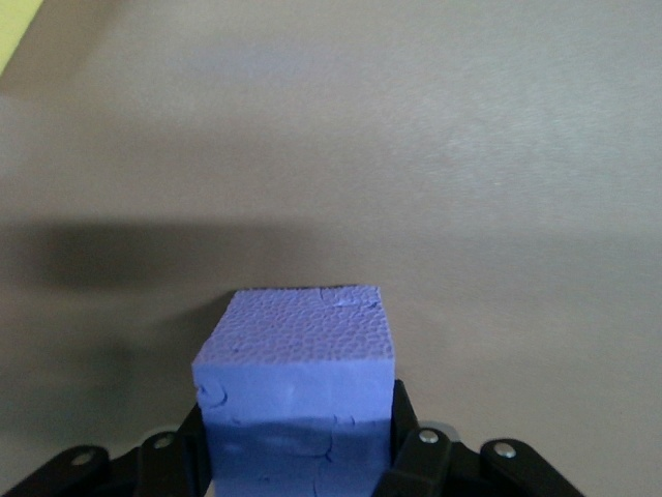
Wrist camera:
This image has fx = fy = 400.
how much do we shift the wrist sideways to center the fingers on the purple block
0.1 centimetres to the left

What is the depth value of the purple block?
11.9 centimetres

